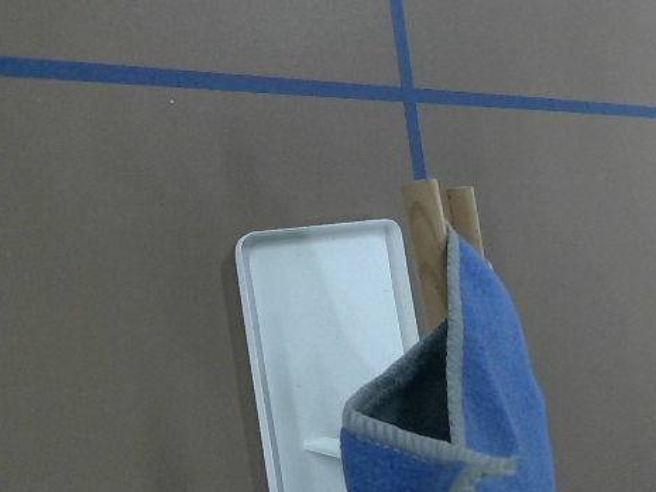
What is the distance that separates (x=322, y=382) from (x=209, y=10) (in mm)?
220

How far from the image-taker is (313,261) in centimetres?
38.1

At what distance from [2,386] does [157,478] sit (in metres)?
0.08

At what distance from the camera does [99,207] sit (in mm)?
331

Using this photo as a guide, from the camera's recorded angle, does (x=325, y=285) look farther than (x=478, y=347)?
Yes

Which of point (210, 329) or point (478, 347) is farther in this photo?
point (210, 329)

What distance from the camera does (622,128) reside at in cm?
53.7

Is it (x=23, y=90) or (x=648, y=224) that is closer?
(x=23, y=90)

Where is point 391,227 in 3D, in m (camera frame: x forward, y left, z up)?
(0.408, -0.040, 0.011)

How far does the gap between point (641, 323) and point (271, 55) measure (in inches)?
14.04

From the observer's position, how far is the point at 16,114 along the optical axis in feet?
1.05

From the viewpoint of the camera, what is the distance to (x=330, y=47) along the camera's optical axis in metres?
0.41

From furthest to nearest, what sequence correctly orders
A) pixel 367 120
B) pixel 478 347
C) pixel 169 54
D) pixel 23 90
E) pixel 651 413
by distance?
pixel 651 413 > pixel 367 120 > pixel 169 54 > pixel 23 90 > pixel 478 347

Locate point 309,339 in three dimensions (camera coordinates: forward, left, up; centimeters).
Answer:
(37.3, 1.0, -5.3)

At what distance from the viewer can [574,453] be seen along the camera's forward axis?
1.508ft

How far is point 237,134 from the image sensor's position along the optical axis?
372mm

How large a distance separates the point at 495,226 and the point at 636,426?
7.85 inches

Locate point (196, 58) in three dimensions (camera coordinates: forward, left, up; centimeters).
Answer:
(36.6, 7.2, 10.3)

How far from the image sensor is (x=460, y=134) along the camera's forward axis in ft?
1.48

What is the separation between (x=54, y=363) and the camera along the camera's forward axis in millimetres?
313

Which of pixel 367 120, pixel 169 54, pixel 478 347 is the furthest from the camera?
pixel 367 120

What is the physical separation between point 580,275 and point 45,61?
0.38 m

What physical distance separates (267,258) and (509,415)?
0.618 feet
